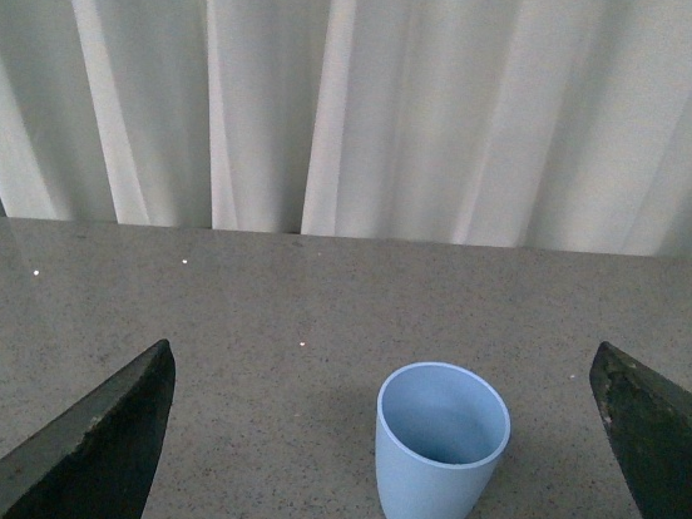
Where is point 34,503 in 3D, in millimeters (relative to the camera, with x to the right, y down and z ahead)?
(-38, 30, 59)

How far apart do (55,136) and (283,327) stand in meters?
0.384

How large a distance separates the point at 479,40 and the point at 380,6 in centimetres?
11.7

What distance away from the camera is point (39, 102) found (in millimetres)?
575

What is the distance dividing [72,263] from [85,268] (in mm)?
22

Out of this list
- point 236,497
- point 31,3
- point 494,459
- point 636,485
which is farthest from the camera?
point 31,3

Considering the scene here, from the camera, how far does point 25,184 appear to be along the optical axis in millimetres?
629

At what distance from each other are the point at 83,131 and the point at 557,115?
56.7 cm

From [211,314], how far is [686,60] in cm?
55.9

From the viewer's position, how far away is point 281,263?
60.7 centimetres

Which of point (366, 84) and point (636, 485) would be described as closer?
point (636, 485)

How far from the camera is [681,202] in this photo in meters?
0.633

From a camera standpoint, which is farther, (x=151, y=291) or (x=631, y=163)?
(x=631, y=163)

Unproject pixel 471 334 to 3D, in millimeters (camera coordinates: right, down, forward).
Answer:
(128, 76, 515)

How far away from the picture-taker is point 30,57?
0.548 meters

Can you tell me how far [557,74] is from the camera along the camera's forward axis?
1.764 feet

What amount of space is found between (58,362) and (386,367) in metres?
0.302

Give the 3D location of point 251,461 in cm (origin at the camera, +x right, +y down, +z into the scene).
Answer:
(-7.2, 15.3, 37.7)

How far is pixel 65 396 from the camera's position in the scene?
417 mm

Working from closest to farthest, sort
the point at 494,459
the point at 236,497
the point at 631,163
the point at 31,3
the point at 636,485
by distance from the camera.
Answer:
the point at 636,485 < the point at 494,459 < the point at 236,497 < the point at 31,3 < the point at 631,163

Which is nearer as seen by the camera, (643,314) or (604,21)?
(604,21)

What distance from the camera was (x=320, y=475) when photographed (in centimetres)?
37.1

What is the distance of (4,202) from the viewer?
656mm
